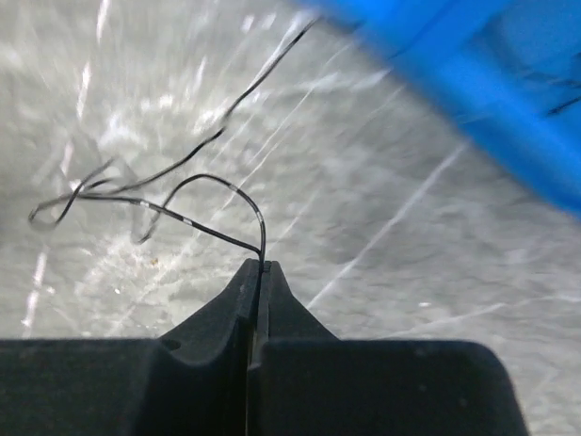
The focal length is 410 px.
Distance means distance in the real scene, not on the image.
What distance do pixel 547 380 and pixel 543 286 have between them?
0.204ft

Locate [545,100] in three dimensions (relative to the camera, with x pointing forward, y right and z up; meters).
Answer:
(0.216, 0.133, 0.062)

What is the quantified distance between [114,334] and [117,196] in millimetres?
80

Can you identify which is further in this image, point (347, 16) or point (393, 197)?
point (393, 197)

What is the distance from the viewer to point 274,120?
212mm

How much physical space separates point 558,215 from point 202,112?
0.669 feet

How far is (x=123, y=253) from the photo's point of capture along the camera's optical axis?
22.1 cm

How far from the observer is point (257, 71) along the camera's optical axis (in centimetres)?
20.6

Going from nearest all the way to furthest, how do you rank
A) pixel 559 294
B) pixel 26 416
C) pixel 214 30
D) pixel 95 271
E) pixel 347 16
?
pixel 26 416, pixel 347 16, pixel 214 30, pixel 95 271, pixel 559 294

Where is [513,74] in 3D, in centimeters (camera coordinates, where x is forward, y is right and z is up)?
(21.3, 11.5, 7.4)

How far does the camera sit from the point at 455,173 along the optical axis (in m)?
0.224

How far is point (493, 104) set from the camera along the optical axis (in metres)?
0.163

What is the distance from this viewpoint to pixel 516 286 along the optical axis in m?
0.240

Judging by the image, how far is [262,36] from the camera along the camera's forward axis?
0.666 feet

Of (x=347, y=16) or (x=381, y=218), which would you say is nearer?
(x=347, y=16)

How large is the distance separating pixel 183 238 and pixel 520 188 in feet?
0.614

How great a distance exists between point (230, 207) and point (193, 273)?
0.043 m

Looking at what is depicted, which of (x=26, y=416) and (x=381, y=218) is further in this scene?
(x=381, y=218)

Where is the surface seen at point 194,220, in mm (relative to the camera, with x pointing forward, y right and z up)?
(219, -52, -1)

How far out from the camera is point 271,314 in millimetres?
90

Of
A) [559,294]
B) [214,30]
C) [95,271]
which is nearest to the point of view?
[214,30]

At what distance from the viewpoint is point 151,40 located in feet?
0.656
